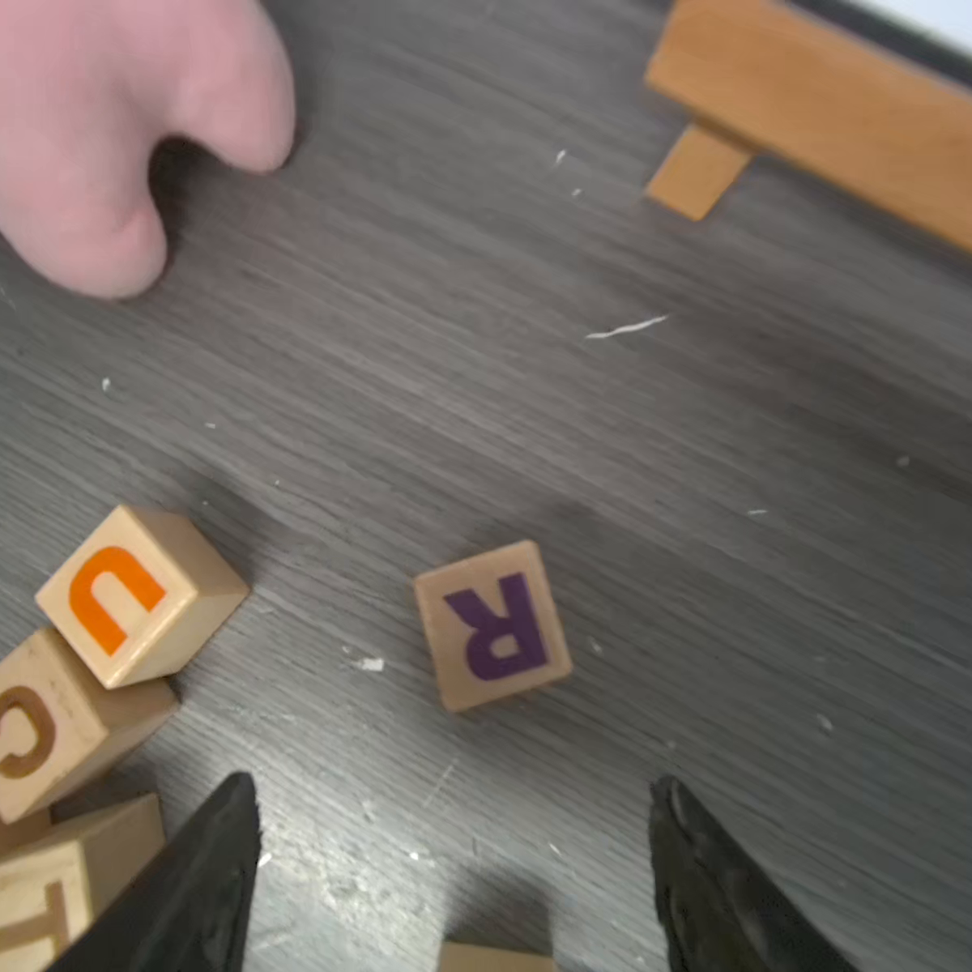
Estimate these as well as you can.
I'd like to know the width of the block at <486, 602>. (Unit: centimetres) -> 3cm
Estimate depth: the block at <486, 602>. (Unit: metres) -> 0.12m
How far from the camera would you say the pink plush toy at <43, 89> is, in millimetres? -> 113mm
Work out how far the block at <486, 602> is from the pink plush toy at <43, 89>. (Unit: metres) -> 0.14m
